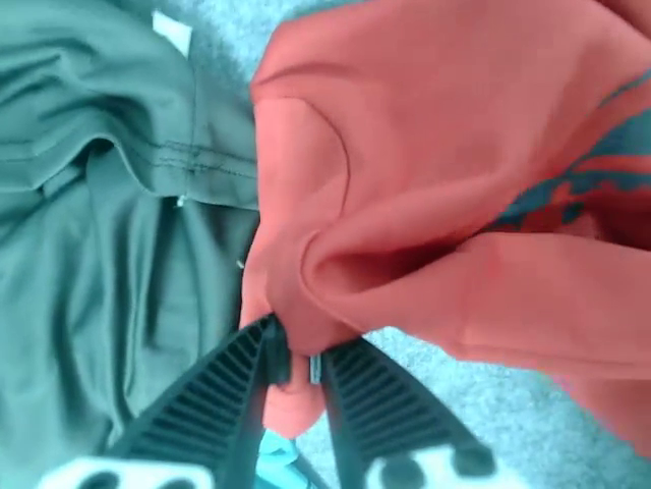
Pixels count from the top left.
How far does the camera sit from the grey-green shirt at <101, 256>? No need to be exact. 16 centimeters
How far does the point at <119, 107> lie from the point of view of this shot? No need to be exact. 16 centimeters
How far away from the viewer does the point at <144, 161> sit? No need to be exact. 16 centimeters
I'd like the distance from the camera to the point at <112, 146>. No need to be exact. 16 centimeters
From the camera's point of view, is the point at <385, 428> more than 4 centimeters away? yes
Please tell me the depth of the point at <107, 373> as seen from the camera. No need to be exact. 17 centimeters
